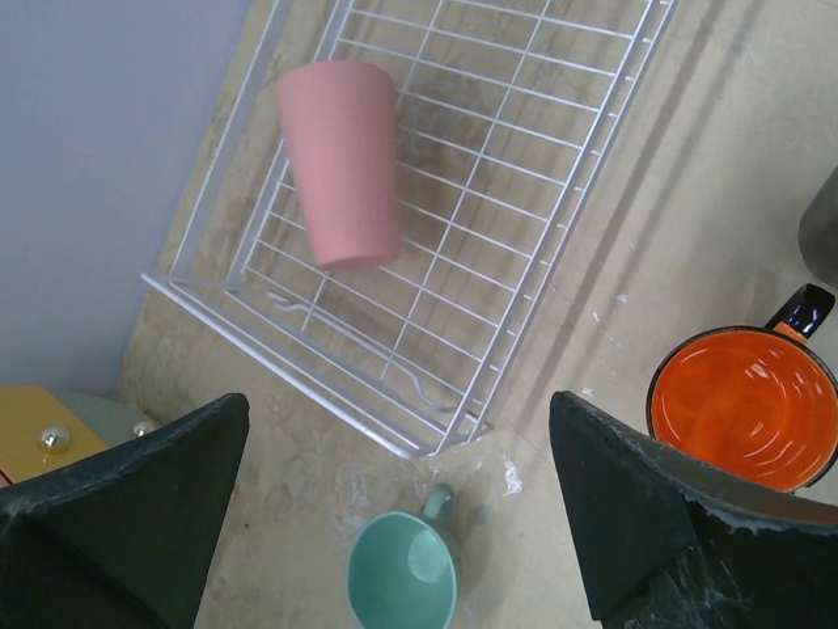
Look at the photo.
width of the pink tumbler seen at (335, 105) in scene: 7.2 centimeters
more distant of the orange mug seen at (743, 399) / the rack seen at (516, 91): the rack
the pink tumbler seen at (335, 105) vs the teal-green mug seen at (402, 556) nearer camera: the pink tumbler
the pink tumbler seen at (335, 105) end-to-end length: 13.4 centimeters
